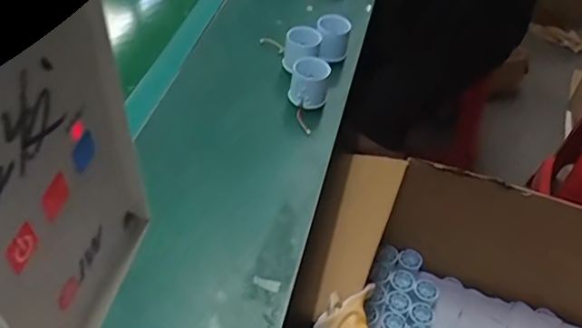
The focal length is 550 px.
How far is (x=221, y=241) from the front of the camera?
0.61m

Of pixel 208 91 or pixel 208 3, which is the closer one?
pixel 208 91

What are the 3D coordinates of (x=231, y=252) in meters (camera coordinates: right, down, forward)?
(-0.065, 0.097, 0.602)

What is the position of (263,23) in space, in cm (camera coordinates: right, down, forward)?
(-4.7, -23.8, 92.3)

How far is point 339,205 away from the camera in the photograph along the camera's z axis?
1.15 meters

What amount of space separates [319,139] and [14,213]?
2.042ft

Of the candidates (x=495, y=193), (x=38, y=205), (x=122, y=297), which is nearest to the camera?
(x=38, y=205)

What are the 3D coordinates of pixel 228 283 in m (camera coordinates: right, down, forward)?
(-0.065, 0.126, 0.576)

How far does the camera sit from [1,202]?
13.9 centimetres

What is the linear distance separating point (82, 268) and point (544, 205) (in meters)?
1.20

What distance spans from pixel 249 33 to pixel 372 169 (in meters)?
0.40

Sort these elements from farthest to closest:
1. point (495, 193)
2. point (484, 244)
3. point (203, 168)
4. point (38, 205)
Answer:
point (484, 244) > point (495, 193) > point (203, 168) > point (38, 205)

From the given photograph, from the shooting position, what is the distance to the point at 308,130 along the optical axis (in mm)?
757

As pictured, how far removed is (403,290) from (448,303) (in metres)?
0.12

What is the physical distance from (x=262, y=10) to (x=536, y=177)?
5.091ft

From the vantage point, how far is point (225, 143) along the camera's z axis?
2.316 ft

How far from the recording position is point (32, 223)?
0.16 m

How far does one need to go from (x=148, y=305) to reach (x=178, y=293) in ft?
0.10

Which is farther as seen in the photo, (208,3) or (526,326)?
(526,326)

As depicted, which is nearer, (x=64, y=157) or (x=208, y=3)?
(x=64, y=157)

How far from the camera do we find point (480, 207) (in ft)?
4.43

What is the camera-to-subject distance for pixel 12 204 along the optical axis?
5.68 inches

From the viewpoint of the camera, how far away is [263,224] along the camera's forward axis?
64.0 cm
